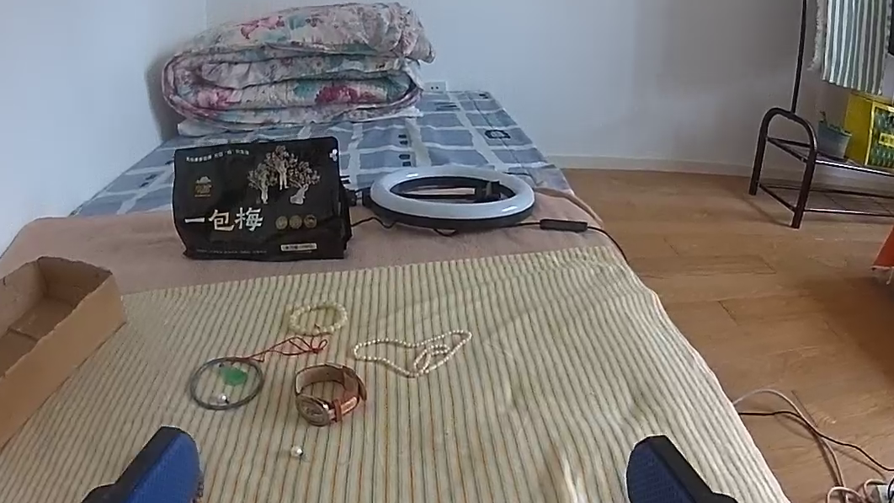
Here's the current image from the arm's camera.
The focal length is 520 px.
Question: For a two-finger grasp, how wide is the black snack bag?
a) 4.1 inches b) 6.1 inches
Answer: b) 6.1 inches

